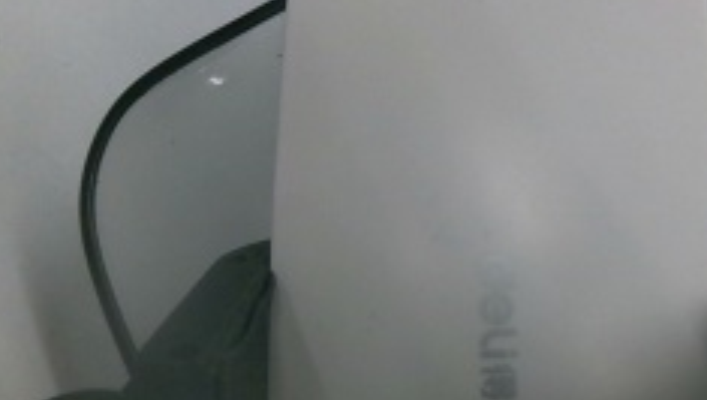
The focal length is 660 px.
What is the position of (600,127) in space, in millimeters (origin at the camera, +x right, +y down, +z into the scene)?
(30, -9, 78)

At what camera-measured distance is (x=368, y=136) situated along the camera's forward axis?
0.268ft

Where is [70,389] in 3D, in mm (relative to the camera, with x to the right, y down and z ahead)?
(-58, 39, 139)

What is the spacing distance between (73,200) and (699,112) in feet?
0.445

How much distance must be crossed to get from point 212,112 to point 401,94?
5.4cm

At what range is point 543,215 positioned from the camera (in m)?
0.076

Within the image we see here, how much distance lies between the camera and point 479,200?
7.7cm

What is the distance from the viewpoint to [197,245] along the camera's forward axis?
0.399ft

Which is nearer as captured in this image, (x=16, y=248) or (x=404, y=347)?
(x=404, y=347)

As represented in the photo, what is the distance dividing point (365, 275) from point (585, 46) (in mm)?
40

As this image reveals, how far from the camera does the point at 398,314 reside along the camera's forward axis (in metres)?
0.076

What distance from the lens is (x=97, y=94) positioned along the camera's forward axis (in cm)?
17.8

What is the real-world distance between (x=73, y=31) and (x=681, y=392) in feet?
0.562

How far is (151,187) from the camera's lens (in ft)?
0.412

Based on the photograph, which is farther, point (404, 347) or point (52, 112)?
point (52, 112)

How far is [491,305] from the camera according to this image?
2.91 inches

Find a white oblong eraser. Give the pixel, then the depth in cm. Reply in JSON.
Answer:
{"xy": [506, 257], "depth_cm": 7.5}

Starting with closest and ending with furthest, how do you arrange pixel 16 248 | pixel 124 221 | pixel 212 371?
pixel 212 371
pixel 124 221
pixel 16 248
